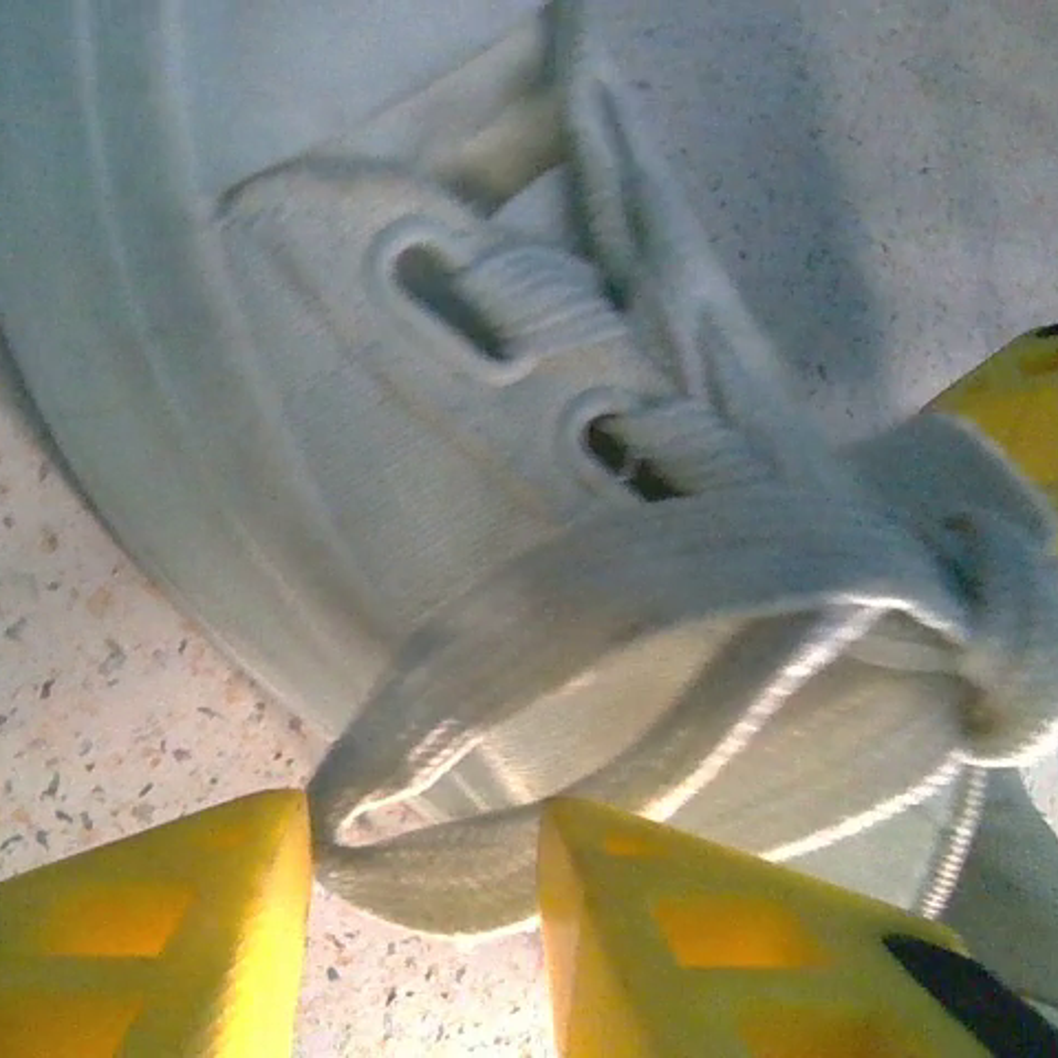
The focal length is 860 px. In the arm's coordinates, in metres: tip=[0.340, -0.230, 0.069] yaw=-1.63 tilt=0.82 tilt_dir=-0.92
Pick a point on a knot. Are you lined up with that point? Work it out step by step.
Knot: at (999, 596)
Spot straight below the gripper: (423, 843)
Error right in the picture ≈ 0.047 m
Error up in the picture ≈ 0.027 m
Picture right, in the arm's axes = (cos(yaw), sin(yaw)) = (cos(-1.63), sin(-1.63)) = (-0.059, -0.998)
Picture up, in the arm's axes = (-sin(yaw), cos(yaw)) = (0.998, -0.059)
Move = error right × picture right + error up × picture up = 0.047 × (-0.059, -0.998) + 0.027 × (0.998, -0.059) = (0.024, -0.048) m
New position = tip + move = (0.340, -0.230) + (0.024, -0.048) = (0.364, -0.278) m
Length of the move = √(0.024² + (-0.048)²) = 0.054 m
Lined up (within 0.02 m)? 0.054 ≥ 0.02, so no
